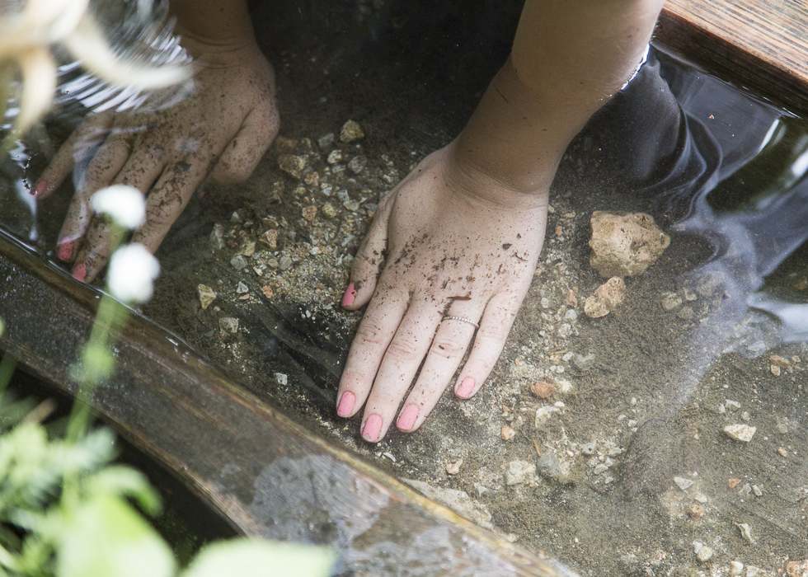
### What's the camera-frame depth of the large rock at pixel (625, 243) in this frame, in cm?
The large rock at pixel (625, 243) sits about 33.4 centimeters away.

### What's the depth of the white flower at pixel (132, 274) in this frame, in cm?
The white flower at pixel (132, 274) sits about 32.2 centimeters away.

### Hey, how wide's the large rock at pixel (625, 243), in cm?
4.2 centimeters wide.

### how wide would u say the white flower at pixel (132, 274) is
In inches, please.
Somewhere near 1.0 inches.

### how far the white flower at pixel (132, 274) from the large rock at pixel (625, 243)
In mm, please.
253 millimeters or so.

